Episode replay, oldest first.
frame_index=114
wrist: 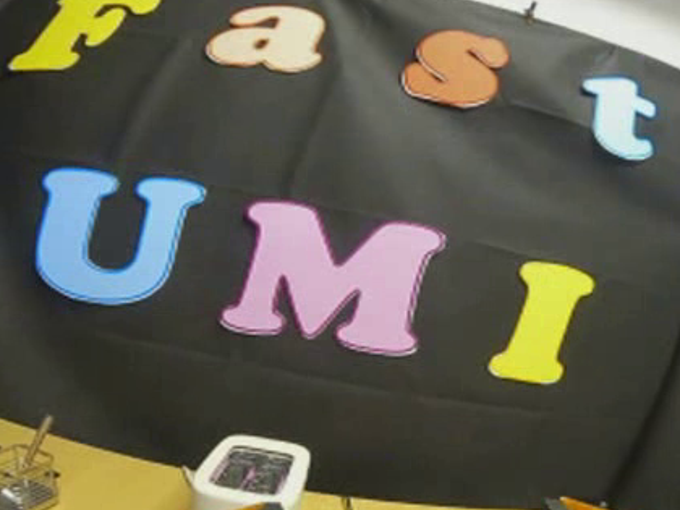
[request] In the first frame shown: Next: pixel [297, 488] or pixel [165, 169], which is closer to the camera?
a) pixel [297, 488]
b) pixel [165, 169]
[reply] a
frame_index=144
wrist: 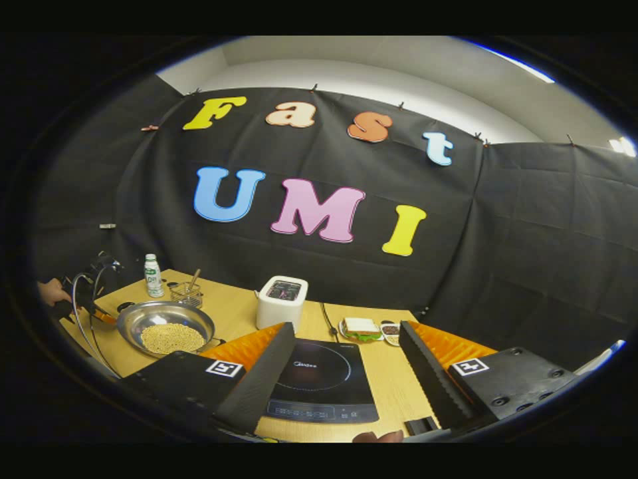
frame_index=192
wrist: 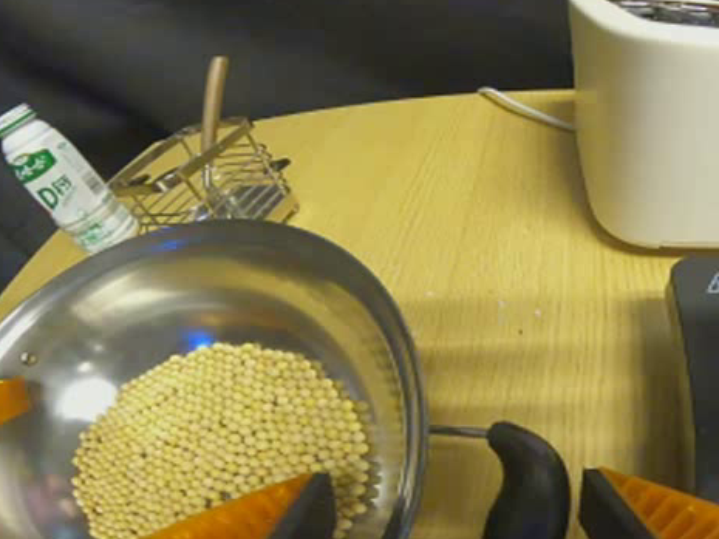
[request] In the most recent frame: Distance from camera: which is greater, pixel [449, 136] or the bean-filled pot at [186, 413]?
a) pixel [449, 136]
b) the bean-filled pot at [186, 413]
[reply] a
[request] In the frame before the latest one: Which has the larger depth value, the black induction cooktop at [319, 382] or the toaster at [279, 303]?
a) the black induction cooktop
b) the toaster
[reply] b
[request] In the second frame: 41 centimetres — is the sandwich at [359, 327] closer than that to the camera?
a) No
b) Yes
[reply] a
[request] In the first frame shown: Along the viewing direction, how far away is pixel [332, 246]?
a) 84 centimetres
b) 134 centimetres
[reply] a
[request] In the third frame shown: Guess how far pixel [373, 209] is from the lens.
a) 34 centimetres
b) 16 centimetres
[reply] a
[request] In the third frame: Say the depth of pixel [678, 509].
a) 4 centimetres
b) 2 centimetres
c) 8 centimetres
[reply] c
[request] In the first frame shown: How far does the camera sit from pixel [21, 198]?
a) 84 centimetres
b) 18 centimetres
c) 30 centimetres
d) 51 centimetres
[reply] a
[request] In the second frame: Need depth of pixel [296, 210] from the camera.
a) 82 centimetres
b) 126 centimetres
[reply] a
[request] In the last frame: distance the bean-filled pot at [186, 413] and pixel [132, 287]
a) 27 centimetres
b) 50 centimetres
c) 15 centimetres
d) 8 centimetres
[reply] d
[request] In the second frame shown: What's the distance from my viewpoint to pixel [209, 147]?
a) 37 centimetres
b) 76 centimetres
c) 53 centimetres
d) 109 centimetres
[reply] b
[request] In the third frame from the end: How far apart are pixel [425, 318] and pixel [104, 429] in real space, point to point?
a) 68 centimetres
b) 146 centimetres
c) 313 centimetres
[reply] a
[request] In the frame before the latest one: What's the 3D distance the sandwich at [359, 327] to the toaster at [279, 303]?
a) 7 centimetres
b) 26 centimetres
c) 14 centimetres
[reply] b
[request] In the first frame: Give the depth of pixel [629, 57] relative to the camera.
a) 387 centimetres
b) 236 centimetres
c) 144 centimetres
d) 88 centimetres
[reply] d
